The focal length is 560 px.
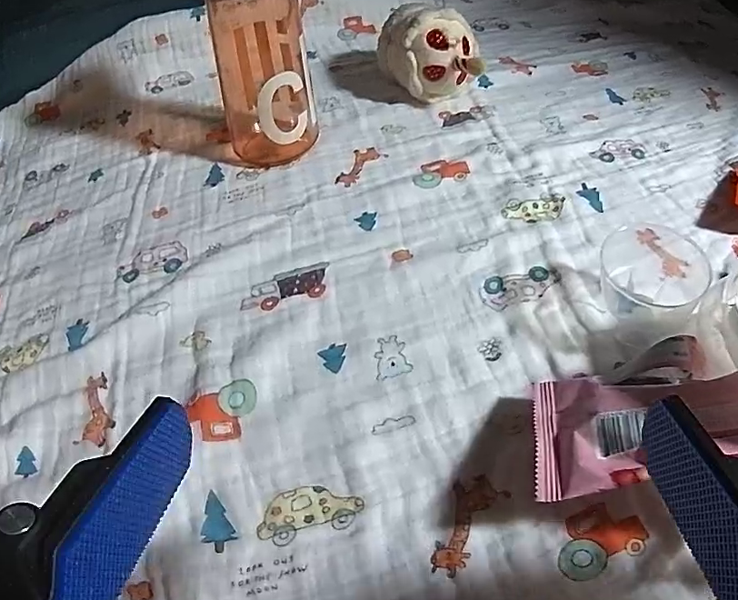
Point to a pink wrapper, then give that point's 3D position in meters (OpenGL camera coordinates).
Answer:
(585, 441), at (0.090, -0.061, -0.218)

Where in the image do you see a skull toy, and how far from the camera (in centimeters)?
[426, 53], 44.0 centimeters

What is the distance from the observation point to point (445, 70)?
45.0cm

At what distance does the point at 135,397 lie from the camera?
11.82 inches

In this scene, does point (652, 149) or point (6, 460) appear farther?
point (652, 149)

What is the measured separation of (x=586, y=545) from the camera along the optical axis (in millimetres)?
226

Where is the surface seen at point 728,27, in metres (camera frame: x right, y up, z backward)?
(0.511, 0.380, -0.608)

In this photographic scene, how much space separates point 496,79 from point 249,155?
25.6 cm

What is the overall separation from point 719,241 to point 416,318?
22.7 centimetres

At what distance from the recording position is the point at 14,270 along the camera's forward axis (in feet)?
1.24

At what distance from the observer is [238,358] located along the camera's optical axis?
0.32 metres

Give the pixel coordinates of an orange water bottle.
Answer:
[260, 27]

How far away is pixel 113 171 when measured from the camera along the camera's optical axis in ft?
1.49

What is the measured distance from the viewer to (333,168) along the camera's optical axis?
42.9 cm

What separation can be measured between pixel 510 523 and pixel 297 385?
13.2 cm

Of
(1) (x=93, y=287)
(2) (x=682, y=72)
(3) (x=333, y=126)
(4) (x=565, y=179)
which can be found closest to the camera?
(1) (x=93, y=287)

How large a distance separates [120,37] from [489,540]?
59.4 cm

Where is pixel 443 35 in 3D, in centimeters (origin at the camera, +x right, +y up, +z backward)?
(6.2, 22.5, -43.6)

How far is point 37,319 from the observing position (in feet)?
1.13

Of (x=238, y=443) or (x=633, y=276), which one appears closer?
(x=238, y=443)
